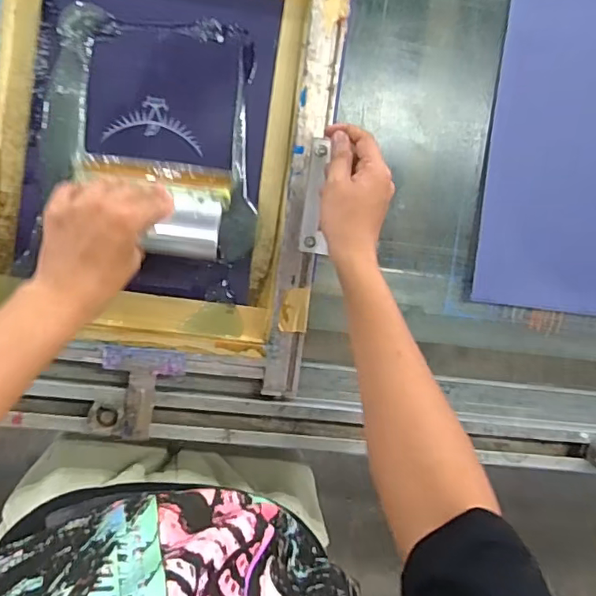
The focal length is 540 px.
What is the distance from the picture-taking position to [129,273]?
472 mm

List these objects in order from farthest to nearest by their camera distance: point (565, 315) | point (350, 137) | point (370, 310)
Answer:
point (565, 315) → point (350, 137) → point (370, 310)

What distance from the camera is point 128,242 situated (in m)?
0.444

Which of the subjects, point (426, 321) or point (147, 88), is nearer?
point (147, 88)

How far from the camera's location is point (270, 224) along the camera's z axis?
0.590m

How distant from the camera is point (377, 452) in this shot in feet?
1.488

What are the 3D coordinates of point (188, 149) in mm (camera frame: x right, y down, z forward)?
(-120, -163, 572)

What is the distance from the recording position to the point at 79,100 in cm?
54.3

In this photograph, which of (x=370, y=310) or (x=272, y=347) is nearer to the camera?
(x=370, y=310)

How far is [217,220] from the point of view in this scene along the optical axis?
0.526 metres

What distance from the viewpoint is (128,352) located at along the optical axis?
559 millimetres

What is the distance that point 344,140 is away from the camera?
52.9 cm

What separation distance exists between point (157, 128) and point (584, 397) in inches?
23.77

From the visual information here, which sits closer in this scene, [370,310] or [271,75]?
[370,310]

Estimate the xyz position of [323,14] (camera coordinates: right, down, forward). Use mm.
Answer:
(27, -299, 550)

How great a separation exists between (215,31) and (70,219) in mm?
272

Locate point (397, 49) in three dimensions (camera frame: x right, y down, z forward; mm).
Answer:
(115, -289, 611)

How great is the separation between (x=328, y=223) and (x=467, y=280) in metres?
0.226

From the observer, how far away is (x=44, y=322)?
0.398 m

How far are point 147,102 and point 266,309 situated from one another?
0.258 m

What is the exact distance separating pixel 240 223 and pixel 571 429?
0.462 m

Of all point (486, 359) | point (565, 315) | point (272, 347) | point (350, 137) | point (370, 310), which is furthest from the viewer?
point (486, 359)

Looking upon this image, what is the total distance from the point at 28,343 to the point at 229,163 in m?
0.287
